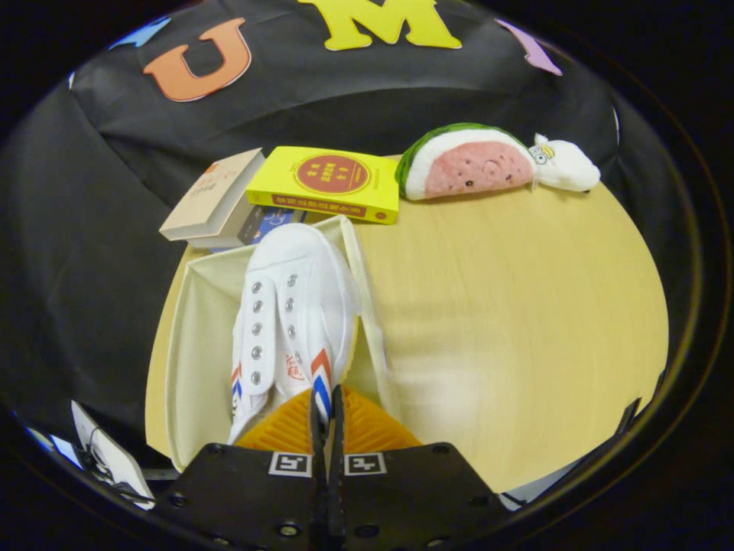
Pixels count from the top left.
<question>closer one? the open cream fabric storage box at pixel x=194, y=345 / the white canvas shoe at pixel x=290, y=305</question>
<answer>the white canvas shoe</answer>
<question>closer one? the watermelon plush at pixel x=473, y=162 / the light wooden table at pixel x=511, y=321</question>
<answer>the light wooden table</answer>
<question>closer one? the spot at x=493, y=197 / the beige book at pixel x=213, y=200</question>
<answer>the beige book at pixel x=213, y=200</answer>
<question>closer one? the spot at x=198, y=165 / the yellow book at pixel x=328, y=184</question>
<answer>the yellow book at pixel x=328, y=184</answer>
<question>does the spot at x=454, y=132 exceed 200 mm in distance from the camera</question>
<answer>yes</answer>
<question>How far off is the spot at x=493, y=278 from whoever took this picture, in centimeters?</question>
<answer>33.8 cm</answer>
